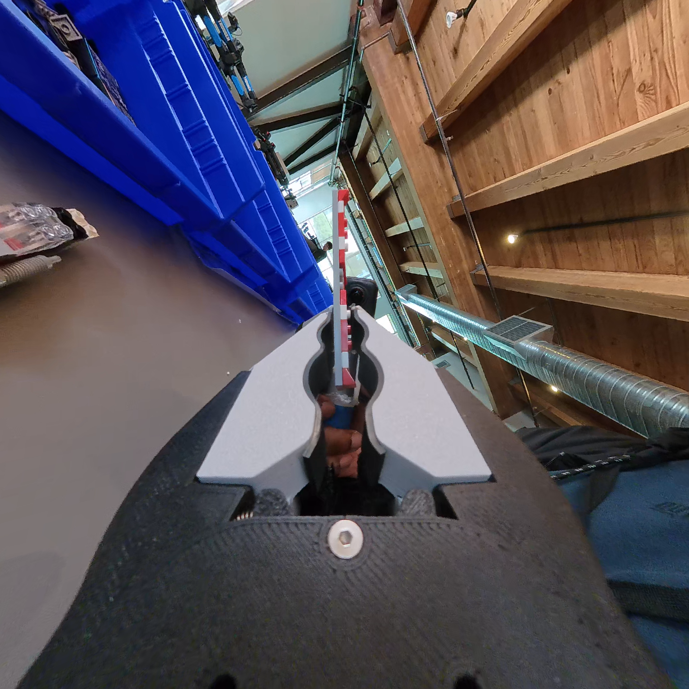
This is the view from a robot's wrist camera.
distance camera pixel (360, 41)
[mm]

4153 mm

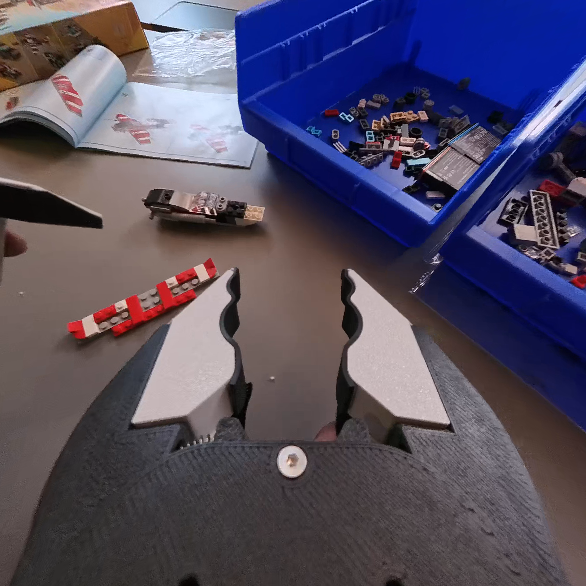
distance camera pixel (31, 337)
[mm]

185 mm

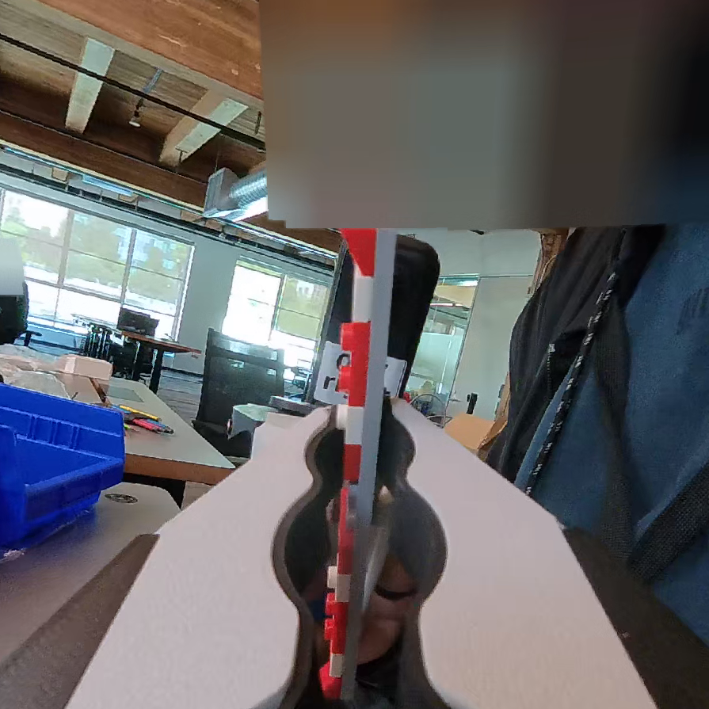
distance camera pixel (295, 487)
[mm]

103 mm

